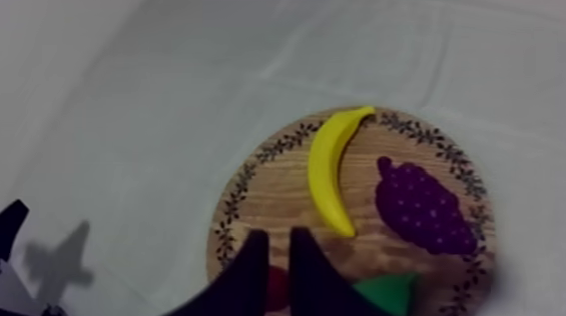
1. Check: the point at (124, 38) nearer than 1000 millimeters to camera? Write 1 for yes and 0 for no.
1
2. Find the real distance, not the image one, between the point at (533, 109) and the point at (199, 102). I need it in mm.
446 millimeters
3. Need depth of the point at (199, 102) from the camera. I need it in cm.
56.0 centimeters
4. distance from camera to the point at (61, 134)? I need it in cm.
66.6 centimeters
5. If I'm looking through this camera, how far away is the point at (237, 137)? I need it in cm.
50.2 centimeters
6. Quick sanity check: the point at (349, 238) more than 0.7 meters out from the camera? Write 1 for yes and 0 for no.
0
